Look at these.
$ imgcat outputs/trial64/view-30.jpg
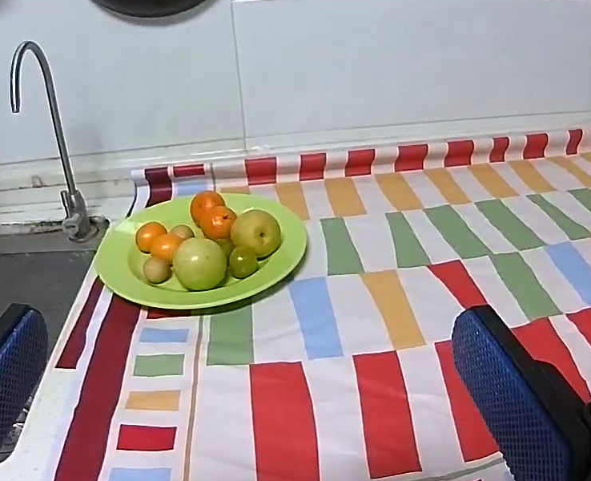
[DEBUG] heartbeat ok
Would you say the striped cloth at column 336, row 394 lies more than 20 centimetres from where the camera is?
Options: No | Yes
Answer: Yes
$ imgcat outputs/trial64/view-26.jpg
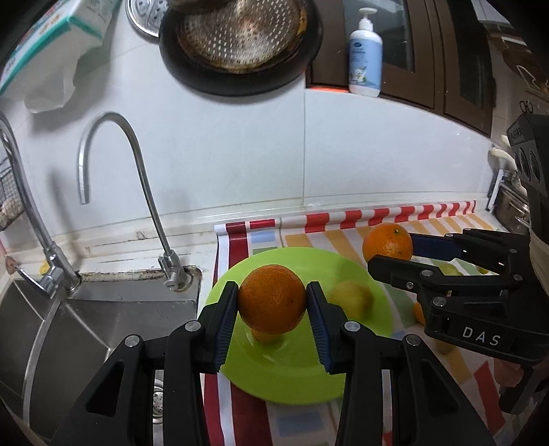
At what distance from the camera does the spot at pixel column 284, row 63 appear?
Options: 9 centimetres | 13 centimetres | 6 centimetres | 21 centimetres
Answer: 21 centimetres
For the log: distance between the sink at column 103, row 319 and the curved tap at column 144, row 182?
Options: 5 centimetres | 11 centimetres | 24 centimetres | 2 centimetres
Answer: 24 centimetres
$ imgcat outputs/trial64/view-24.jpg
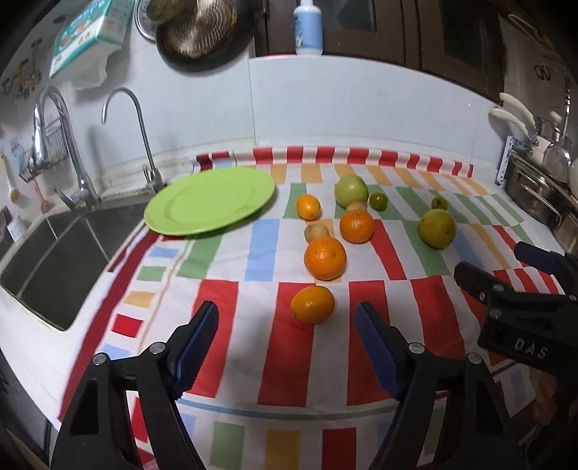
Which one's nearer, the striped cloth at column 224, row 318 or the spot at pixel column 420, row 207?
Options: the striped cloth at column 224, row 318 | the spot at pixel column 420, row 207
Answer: the striped cloth at column 224, row 318
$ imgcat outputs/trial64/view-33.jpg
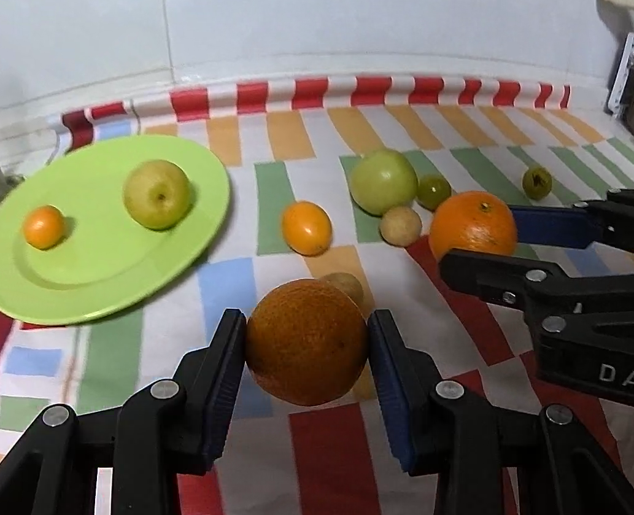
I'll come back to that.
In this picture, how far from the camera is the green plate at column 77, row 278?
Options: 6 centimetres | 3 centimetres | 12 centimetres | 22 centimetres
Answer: 22 centimetres
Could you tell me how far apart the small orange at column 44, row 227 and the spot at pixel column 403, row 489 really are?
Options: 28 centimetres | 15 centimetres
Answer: 28 centimetres
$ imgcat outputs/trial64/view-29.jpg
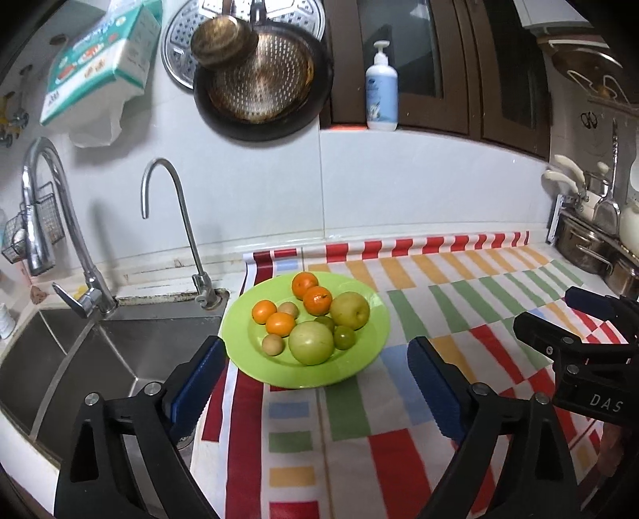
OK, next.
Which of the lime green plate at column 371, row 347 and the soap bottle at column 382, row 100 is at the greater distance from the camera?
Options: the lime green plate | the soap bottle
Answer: the soap bottle
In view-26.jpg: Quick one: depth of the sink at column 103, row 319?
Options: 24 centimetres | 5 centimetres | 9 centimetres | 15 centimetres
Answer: 24 centimetres
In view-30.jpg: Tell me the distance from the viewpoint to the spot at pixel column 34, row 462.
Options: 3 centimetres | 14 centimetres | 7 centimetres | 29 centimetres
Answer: 29 centimetres
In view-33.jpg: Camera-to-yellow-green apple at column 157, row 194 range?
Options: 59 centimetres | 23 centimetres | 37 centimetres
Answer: 23 centimetres
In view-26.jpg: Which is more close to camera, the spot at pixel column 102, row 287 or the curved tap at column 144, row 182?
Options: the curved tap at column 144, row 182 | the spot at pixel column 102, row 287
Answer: the curved tap at column 144, row 182
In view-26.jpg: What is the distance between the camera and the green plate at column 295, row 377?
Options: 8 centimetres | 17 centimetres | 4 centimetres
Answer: 17 centimetres
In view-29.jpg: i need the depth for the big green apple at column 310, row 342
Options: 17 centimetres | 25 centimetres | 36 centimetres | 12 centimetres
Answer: 25 centimetres
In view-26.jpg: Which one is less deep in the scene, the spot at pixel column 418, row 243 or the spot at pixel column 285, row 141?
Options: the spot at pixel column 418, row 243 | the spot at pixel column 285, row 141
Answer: the spot at pixel column 418, row 243
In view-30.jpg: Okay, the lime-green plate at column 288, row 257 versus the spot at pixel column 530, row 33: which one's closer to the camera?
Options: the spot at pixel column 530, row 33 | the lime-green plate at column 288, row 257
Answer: the lime-green plate at column 288, row 257
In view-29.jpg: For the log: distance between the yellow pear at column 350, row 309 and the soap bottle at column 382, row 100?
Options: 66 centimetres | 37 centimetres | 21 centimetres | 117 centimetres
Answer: 37 centimetres
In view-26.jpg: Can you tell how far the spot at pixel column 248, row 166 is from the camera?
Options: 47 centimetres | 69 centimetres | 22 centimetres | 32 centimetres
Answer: 32 centimetres
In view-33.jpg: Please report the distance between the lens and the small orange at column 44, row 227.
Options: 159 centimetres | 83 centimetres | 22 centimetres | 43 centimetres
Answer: 22 centimetres
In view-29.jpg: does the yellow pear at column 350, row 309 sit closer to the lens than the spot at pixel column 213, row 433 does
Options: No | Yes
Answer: No
